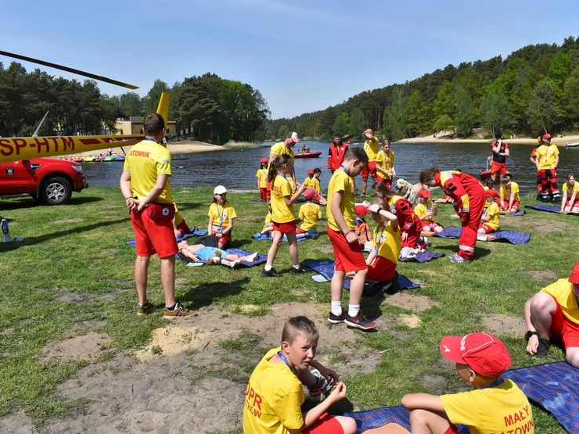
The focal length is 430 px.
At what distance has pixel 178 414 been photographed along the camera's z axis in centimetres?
320

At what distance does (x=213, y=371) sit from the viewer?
377cm

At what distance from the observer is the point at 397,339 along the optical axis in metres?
4.37

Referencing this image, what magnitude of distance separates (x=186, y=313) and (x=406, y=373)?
2.48m

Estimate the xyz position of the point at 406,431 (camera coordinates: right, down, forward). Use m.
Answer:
(0.78, 1.43, 2.87)

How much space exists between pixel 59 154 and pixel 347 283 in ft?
27.6

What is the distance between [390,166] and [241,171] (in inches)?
927

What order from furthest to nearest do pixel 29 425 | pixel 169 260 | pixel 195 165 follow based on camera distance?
pixel 195 165, pixel 169 260, pixel 29 425

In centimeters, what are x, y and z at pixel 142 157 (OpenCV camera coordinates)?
(-158, -64, 461)

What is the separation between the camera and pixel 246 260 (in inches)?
271

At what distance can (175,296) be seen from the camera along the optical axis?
5561 mm

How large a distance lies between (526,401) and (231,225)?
6103mm

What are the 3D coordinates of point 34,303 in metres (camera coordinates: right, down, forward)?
(-3.11, 1.06, 5.24)

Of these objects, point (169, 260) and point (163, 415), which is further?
point (169, 260)

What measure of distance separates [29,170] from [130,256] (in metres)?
7.04

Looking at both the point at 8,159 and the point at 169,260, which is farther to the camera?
the point at 8,159

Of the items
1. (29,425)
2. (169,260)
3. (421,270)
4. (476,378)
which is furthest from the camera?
(421,270)

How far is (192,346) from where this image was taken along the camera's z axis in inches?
166

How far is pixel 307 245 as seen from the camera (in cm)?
823

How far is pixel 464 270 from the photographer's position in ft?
21.8

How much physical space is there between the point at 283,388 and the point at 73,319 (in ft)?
11.0

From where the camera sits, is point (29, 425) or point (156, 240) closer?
point (29, 425)

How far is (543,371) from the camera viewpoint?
3644 mm
